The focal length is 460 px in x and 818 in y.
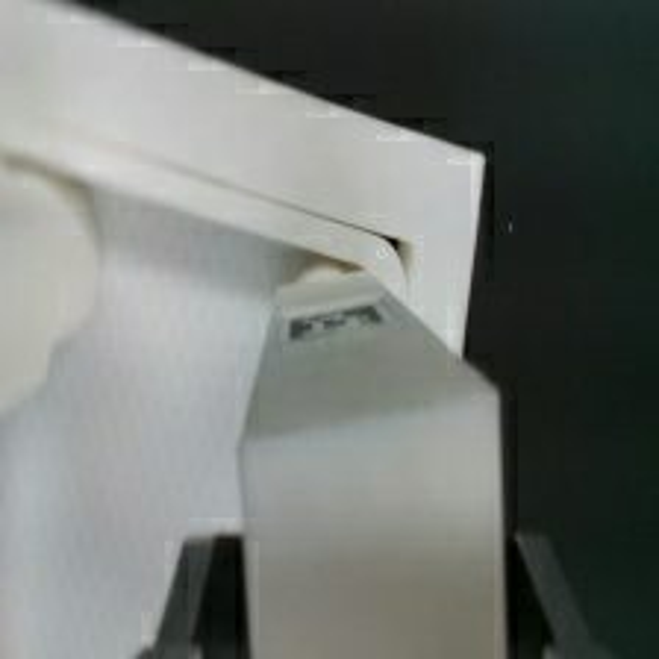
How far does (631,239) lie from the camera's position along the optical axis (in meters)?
0.19

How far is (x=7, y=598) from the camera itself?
182 mm

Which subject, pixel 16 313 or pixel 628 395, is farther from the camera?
pixel 628 395

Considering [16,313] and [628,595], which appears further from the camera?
[628,595]

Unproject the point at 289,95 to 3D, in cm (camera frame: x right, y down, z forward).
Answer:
(-1.4, -4.1, 14.9)

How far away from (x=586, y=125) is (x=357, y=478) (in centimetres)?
15.8

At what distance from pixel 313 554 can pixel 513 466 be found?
142 mm

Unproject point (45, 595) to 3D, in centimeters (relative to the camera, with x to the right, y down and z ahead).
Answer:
(-11.4, 6.0, 18.3)

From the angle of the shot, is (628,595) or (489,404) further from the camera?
(628,595)

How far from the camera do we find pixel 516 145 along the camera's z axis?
18.1 centimetres

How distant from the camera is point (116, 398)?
17.9 centimetres

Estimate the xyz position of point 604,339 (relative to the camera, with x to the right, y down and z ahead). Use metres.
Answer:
(0.109, 0.004, 0.188)

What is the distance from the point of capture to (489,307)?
7.28 inches

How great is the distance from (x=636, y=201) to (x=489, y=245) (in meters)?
0.06

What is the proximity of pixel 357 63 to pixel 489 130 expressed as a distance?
0.175 ft

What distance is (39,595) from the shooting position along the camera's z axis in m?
0.18

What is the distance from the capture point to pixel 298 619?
0.07 m

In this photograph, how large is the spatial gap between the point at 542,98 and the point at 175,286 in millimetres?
147

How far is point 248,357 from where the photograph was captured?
0.18 metres

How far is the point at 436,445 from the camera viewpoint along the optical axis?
0.235 feet

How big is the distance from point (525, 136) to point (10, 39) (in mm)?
179

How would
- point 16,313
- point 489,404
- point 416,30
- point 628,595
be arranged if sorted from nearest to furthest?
point 489,404 → point 16,313 → point 416,30 → point 628,595

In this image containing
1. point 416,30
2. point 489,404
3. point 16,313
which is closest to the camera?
point 489,404
